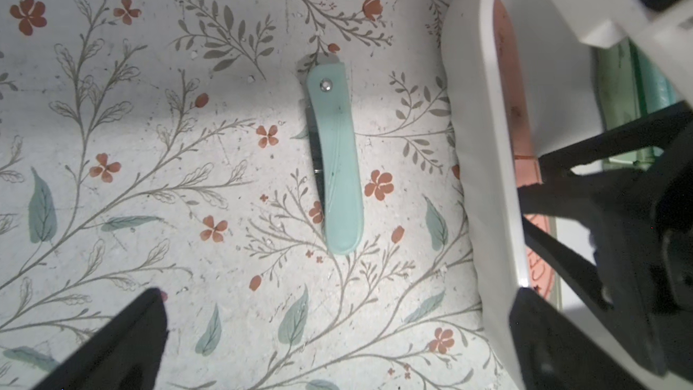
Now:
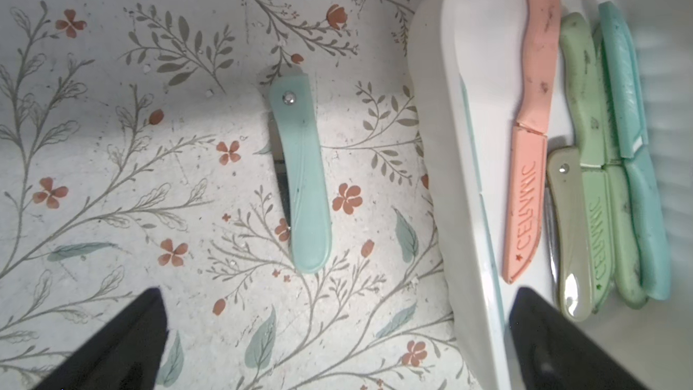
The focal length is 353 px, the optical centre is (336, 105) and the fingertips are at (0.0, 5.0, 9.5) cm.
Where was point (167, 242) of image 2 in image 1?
[209, 219]
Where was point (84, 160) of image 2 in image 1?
[136, 138]
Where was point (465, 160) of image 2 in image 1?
[500, 150]
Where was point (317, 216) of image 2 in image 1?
[350, 201]
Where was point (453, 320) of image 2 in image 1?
[482, 310]
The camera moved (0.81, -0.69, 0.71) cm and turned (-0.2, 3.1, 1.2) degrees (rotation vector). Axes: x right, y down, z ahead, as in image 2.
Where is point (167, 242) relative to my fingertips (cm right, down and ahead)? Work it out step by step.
Same point in image 1: (209, 219)
Lens distortion: small
Without the rotation = (209, 219) rotated by (0.2, -3.1, -1.2) degrees = (190, 223)
Shift in x = 190 − 167 = 23 px
Pixels from centre = 190 − 336 = -146 px
Depth = (focal length × move right − pixels from centre × move ahead) ÷ shift = (353 × 0.81 − (-146) × 0.71) ÷ 23 = (285.93 − (-103.66)) ÷ 23 = 389.59 ÷ 23 = 16.9 cm
Right of the camera ≈ -8.1 cm
Down from the camera ≈ 6.2 cm
Offset = (right, down, depth) − fingertips = (-8.1, 6.2, 16.9) − (0.0, 5.0, 9.5) = (-8.1, 1.2, 7.4) cm
Between the fingers? no
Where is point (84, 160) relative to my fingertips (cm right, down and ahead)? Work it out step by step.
Same point in image 1: (136, 138)
Lens distortion: small
Without the rotation = (136, 138) rotated by (0.2, -3.1, -1.2) degrees = (111, 142)
Shift in x = 111 − 84 = 27 px
Pixels from centre = 111 − 336 = -225 px
Depth = (focal length × move right − pixels from centre × move ahead) ÷ shift = (353 × 0.81 − (-225) × 0.71) ÷ 27 = (285.93 − (-159.75)) ÷ 27 = 445.68 ÷ 27 = 16.5 cm
Right of the camera ≈ -11.8 cm
Down from the camera ≈ 2.4 cm
Offset = (right, down, depth) − fingertips = (-11.8, 2.4, 16.5) − (0.0, 5.0, 9.5) = (-11.8, -2.6, 7.0) cm
Between the fingers? no
